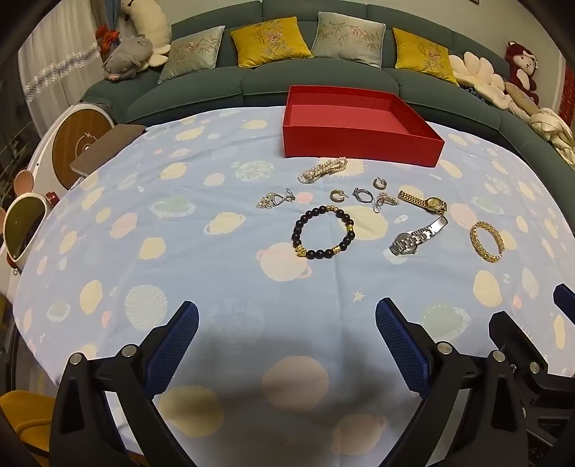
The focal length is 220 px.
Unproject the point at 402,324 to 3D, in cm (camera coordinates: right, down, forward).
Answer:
(5.0, 3.6, 8.4)

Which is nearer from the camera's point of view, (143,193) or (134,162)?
(143,193)

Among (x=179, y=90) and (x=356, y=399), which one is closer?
(x=356, y=399)

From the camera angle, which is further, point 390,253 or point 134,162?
point 134,162

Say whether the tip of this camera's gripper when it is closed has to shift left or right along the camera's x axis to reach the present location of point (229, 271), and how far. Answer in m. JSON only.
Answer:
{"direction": "left", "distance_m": 0.053}

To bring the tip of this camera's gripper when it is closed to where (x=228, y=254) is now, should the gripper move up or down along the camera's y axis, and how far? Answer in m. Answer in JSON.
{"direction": "up", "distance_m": 0.023}

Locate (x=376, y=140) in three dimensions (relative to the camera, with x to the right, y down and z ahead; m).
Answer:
(0.117, -0.136, 0.261)

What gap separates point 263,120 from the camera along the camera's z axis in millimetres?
389

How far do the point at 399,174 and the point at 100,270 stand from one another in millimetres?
406

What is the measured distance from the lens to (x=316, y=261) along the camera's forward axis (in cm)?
19.7

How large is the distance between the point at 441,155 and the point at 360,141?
18.2 centimetres

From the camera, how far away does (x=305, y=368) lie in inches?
5.57

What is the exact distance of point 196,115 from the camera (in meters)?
0.428

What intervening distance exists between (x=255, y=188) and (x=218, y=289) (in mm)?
134

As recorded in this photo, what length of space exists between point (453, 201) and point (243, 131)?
1.179 ft

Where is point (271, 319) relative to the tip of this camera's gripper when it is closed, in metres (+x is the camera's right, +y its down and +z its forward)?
(-0.014, 0.026, 0.036)

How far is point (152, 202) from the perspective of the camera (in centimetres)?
26.2

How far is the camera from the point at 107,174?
332 millimetres

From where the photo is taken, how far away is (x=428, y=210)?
9.04 inches

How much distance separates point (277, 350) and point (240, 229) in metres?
0.126

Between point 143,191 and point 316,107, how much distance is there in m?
0.378

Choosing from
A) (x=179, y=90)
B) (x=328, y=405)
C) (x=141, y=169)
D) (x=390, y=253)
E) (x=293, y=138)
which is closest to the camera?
(x=328, y=405)

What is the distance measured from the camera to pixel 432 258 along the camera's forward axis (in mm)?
190

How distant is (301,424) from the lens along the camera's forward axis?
0.378 ft

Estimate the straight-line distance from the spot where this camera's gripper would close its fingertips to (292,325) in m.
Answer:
0.044

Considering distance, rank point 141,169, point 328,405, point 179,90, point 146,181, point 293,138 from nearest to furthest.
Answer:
point 328,405 < point 293,138 < point 146,181 < point 141,169 < point 179,90

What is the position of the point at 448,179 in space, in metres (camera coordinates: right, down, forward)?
(0.242, -0.095, 0.265)
